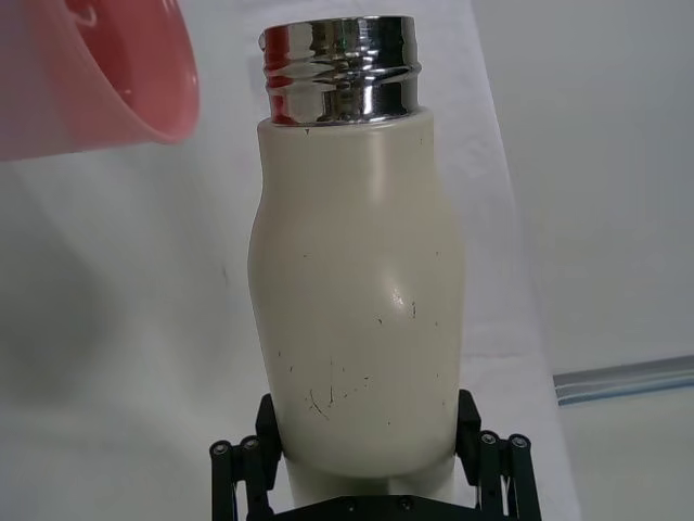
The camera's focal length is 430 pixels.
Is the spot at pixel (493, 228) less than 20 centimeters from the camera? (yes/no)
No

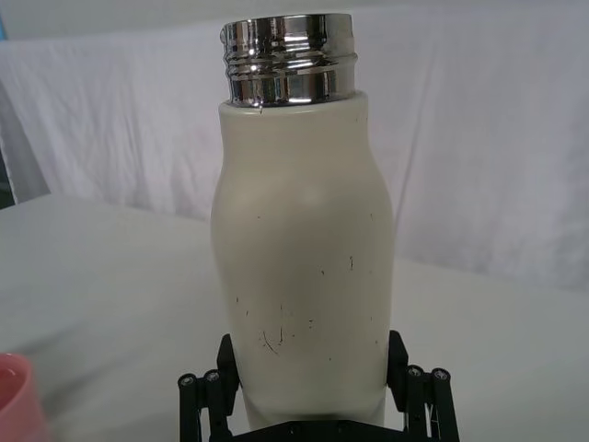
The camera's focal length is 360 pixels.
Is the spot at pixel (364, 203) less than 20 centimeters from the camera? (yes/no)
Yes

